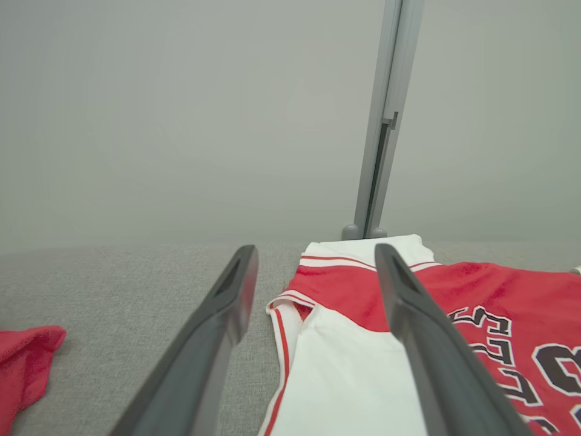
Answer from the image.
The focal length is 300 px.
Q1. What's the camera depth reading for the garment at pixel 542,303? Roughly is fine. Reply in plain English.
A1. Somewhere near 26 centimeters.

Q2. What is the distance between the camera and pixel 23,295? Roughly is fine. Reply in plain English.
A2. Roughly 30 centimeters.

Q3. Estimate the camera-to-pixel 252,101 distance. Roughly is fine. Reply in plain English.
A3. About 60 centimeters from the camera.

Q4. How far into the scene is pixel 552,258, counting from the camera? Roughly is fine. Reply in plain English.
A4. Close to 36 centimeters.

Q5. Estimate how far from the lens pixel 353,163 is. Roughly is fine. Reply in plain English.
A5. 66 centimeters or so.

